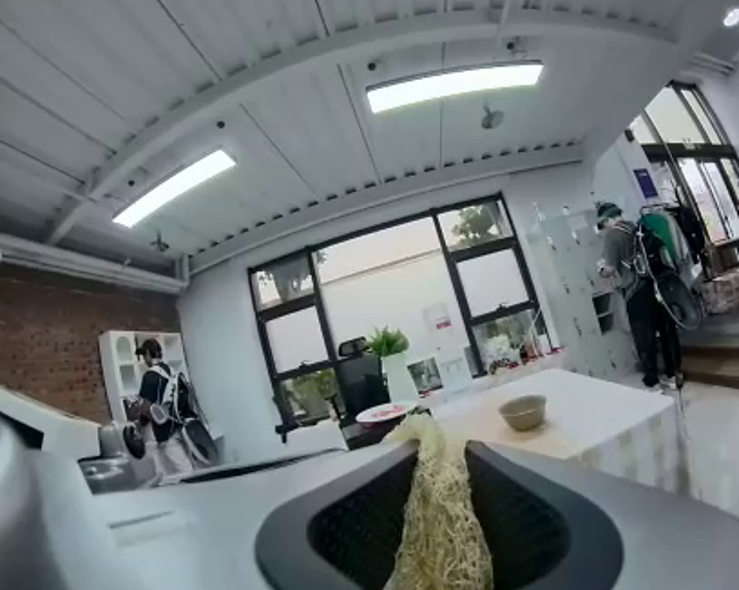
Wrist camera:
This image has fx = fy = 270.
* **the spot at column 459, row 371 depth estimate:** 96.6in
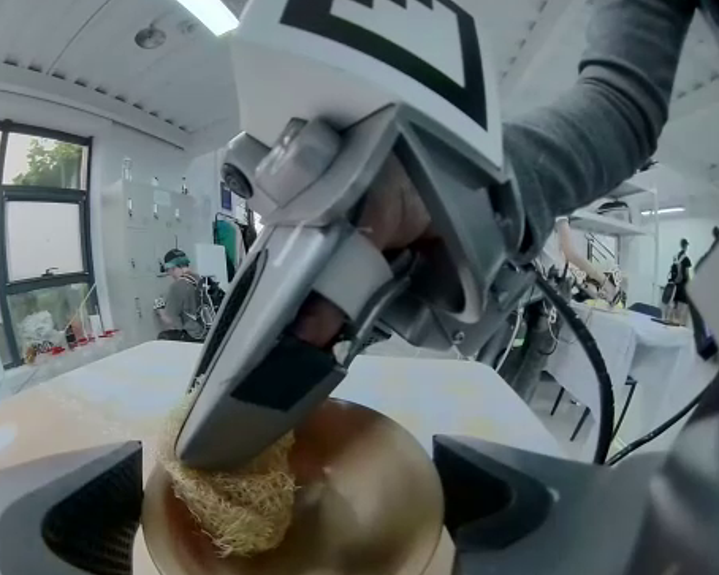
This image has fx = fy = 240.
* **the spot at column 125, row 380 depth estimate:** 7.9in
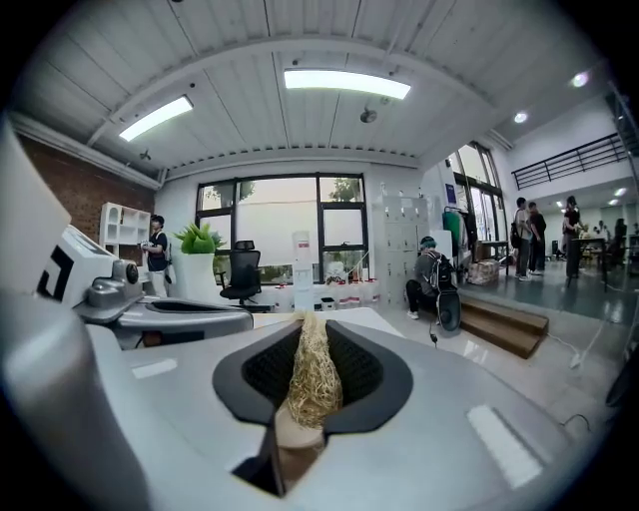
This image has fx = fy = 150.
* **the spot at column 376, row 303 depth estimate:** 92.1in
